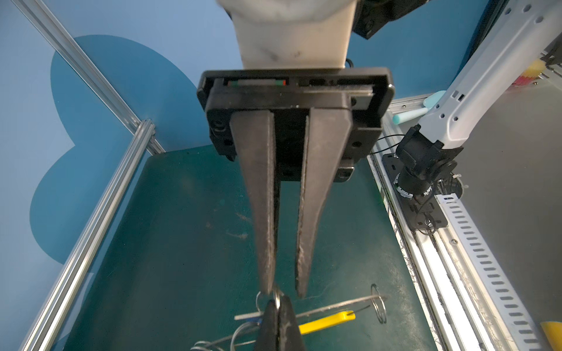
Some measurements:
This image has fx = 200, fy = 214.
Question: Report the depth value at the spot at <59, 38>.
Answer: Approximately 0.448 m.

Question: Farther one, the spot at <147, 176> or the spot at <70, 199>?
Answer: It would be the spot at <147, 176>.

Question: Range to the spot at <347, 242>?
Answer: Close to 0.423 m.

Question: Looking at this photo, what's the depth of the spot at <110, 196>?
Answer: Its depth is about 0.493 m.

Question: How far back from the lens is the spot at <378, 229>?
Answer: Estimated at 0.427 m.

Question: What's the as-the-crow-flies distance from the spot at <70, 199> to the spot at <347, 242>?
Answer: Around 0.636 m.

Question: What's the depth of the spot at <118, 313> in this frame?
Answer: I'd estimate 0.429 m.

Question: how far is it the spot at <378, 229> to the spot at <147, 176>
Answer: Close to 0.691 m.

